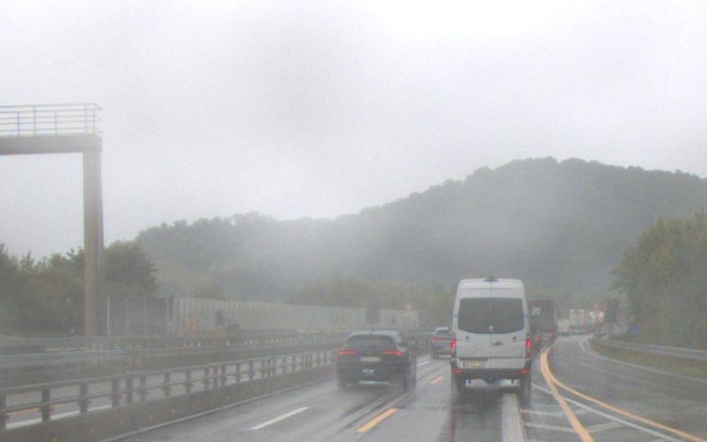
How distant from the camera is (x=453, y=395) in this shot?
32925 millimetres

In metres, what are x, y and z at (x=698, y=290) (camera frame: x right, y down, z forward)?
(17.05, 3.22, 68.50)

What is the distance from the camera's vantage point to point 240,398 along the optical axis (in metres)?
28.3

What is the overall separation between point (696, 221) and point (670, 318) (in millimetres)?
5370

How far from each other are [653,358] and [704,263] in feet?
36.8

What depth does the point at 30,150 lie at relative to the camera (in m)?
50.0

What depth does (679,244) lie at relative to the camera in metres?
74.2

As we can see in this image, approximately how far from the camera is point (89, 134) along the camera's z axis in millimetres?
49851

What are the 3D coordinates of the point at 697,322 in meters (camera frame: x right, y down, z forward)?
(17.00, 4.76, 68.39)

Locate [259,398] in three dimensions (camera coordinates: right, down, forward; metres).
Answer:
(-1.98, 3.58, 29.97)

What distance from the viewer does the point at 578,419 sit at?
23660 millimetres

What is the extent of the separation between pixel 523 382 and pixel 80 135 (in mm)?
23037

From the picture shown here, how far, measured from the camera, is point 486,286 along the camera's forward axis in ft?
109

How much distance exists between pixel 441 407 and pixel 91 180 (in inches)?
816

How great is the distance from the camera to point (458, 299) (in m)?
33.3

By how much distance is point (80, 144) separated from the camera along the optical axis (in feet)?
163
